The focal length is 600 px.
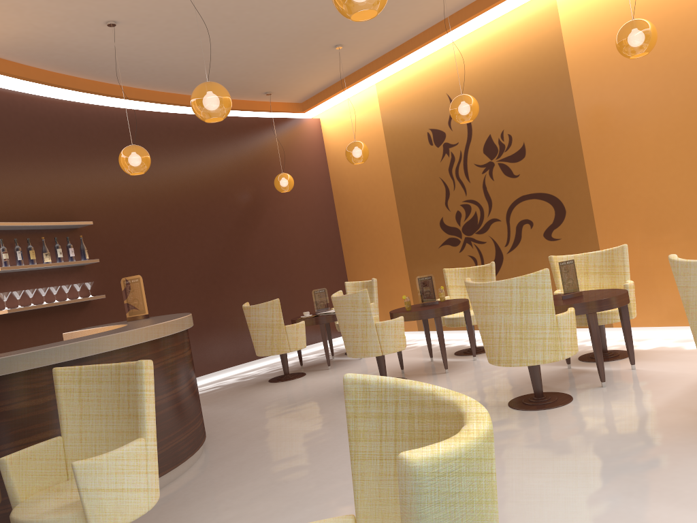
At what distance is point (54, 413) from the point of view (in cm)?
357

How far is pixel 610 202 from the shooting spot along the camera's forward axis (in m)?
6.43

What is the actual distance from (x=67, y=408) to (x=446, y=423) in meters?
2.49

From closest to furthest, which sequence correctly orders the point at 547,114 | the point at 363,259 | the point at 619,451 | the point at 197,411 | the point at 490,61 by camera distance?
the point at 619,451
the point at 197,411
the point at 547,114
the point at 490,61
the point at 363,259

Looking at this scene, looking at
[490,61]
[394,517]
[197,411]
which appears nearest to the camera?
[394,517]

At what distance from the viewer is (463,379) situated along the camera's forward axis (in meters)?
5.79

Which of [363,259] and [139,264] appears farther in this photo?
[363,259]

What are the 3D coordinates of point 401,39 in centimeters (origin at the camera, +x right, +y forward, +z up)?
(69, 776, 285)

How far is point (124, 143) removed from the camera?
7866mm

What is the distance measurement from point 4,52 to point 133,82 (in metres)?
1.66

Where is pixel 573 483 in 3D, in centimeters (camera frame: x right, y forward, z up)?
(113, 304, -112)

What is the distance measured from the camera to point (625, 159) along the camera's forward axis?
6.24m

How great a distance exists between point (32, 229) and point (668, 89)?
670 cm

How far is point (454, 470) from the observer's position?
86 cm

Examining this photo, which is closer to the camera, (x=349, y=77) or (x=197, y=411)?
(x=197, y=411)

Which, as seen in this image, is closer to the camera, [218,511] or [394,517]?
[394,517]

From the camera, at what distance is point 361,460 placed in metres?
1.46

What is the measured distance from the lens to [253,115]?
381 inches

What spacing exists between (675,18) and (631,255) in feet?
7.60

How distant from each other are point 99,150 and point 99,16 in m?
2.19

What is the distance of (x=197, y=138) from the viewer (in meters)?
8.75

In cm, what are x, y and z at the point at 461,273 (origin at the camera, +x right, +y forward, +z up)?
(140, 751, -15)

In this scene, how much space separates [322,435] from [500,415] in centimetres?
137
